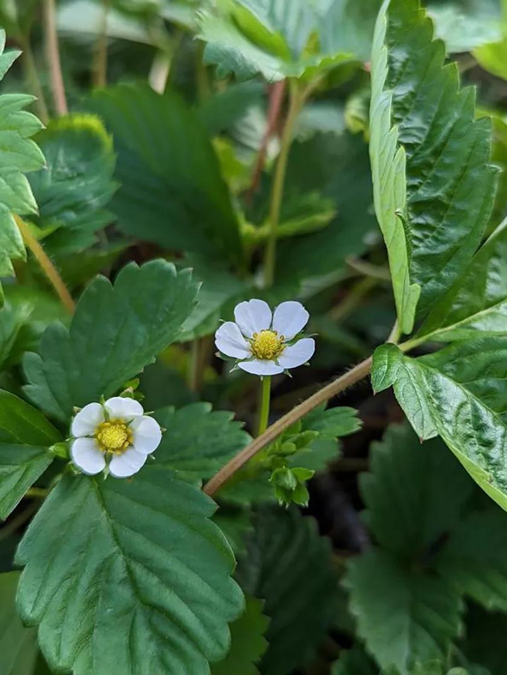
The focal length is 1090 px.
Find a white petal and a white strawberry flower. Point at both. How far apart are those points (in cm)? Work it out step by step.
White petal: at (260, 367), depth ≈ 17.7 cm
White strawberry flower: at (266, 337), depth ≈ 18.1 cm
Gap across the image ≈ 0.5 cm
Depth gap = 18.1 - 17.7 = 0.4 cm
Straight-line distance = √(gap across the image² + depth gap²) = √(0.5² + 0.4²) = 0.6 cm
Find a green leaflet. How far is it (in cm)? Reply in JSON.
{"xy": [168, 174], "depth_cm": 24.6}
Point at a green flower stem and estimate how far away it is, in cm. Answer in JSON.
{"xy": [280, 179], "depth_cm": 23.8}
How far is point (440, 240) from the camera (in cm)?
18.9
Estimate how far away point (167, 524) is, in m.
0.177
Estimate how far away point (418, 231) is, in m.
0.190
